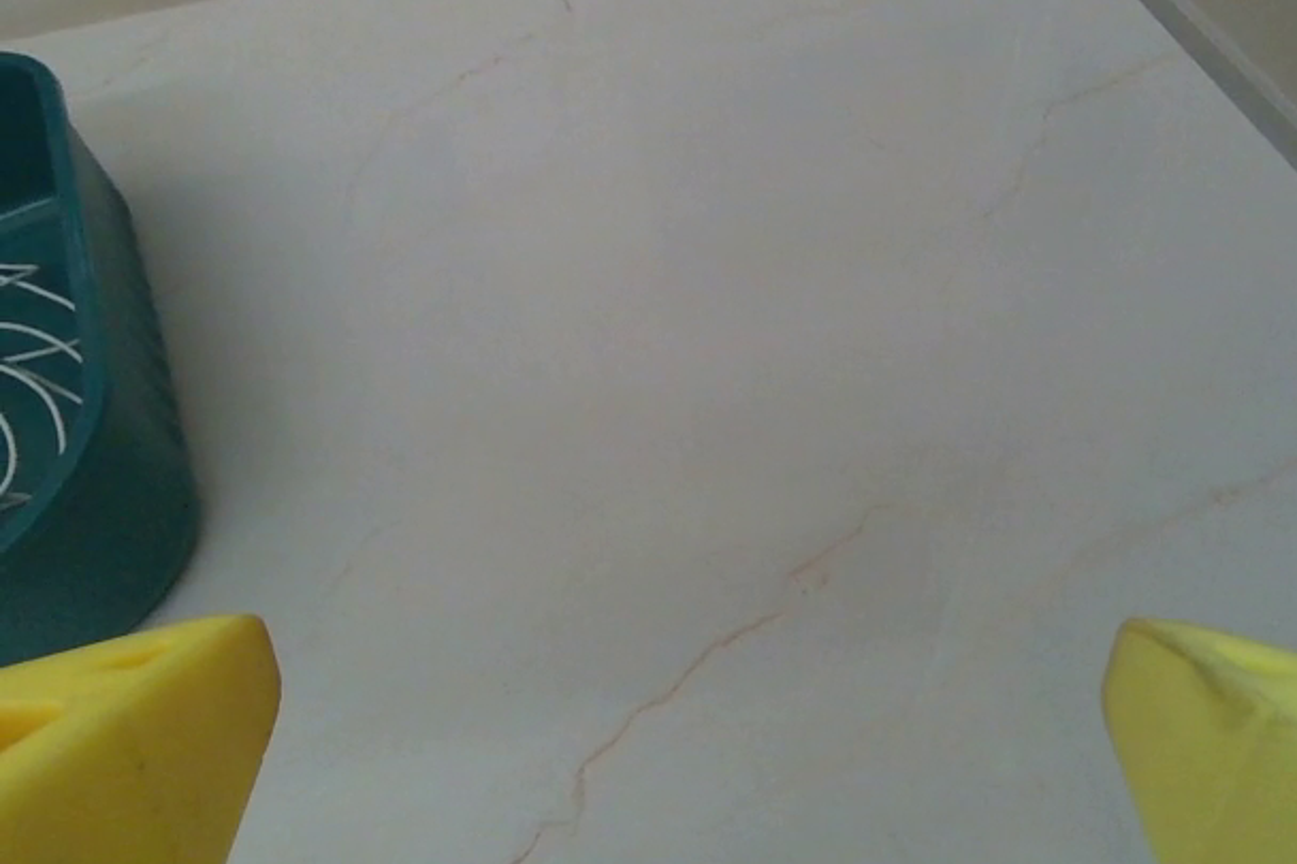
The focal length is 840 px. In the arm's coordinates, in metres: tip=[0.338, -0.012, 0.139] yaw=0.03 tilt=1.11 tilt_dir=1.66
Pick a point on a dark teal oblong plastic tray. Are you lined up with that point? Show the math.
Dark teal oblong plastic tray: at (97, 485)
Where the gripper would land if lowered straight down: (744, 826)
Offset right in the image ≈ -0.153 m
Offset up in the image ≈ 0.067 m
Image right, in the arm's axes = (cos(yaw), sin(yaw)) = (cos(0.03), sin(0.03)) = (1.000, 0.030)
Image up, in the arm's axes = (-sin(yaw), cos(yaw)) = (-0.030, 1.000)
Move = offset right × image right + offset up × image up = -0.153 × (1.000, 0.030) + 0.067 × (-0.030, 1.000) = (-0.155, 0.062) m
Goal = tip + move = (0.338, -0.012) + (-0.155, 0.062) = (0.183, 0.050) m
Distance to move = √((-0.155)² + 0.062²) = 0.167 m
Lined up (within 0.02 m)? 0.167 ≥ 0.02, so no
